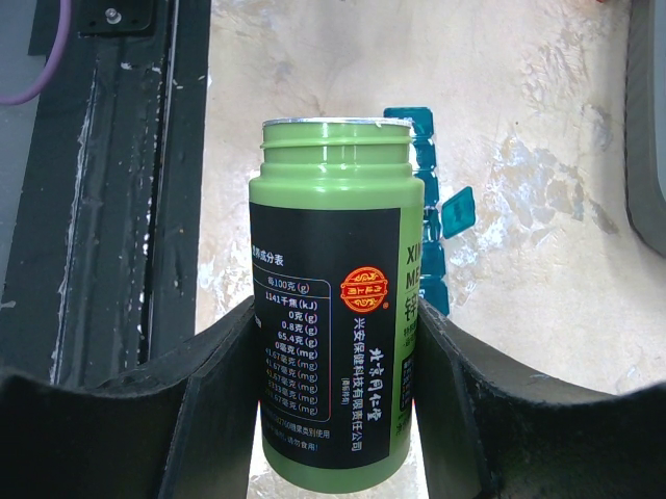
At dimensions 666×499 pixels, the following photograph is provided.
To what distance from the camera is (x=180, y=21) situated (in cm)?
39.2

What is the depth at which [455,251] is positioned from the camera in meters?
0.32

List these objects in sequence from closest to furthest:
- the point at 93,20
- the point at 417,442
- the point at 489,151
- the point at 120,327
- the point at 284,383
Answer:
1. the point at 284,383
2. the point at 417,442
3. the point at 120,327
4. the point at 489,151
5. the point at 93,20

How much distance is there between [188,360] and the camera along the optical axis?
86 mm

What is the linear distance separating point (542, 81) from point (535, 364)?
0.25 metres

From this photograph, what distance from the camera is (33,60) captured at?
37.5 cm

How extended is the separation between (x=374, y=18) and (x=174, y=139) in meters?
0.22

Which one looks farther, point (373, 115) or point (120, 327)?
point (373, 115)

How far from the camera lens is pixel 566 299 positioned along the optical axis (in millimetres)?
310

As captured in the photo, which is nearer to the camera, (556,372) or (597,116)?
(556,372)

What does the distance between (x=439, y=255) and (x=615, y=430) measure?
26.0 centimetres

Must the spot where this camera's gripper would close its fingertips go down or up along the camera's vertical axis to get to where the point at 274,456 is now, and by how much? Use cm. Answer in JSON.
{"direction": "down", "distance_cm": 4.1}

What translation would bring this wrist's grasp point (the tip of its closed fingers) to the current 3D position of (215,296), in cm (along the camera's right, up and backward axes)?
(-9.7, -1.4, -17.1)

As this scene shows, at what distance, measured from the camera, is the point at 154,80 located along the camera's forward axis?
37.1 centimetres

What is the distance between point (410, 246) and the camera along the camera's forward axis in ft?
0.35

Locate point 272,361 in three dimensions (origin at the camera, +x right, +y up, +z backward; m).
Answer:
(-0.019, -0.029, -0.112)

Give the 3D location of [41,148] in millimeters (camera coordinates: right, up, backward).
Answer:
(-260, 93, -351)

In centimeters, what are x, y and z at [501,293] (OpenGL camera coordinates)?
(12.2, -2.9, -31.3)

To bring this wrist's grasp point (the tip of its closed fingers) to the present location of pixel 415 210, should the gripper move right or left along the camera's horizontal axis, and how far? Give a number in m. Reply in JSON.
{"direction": "right", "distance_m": 0.021}

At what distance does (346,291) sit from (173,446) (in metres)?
0.05

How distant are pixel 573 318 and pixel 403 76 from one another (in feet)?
0.81

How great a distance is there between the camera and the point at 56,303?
1.031 feet

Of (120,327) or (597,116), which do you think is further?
(597,116)

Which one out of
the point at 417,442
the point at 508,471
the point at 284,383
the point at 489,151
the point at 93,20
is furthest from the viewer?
the point at 93,20

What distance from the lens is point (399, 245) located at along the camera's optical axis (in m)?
0.10

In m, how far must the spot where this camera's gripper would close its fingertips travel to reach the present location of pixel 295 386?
0.05

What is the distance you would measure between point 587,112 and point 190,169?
0.35 metres
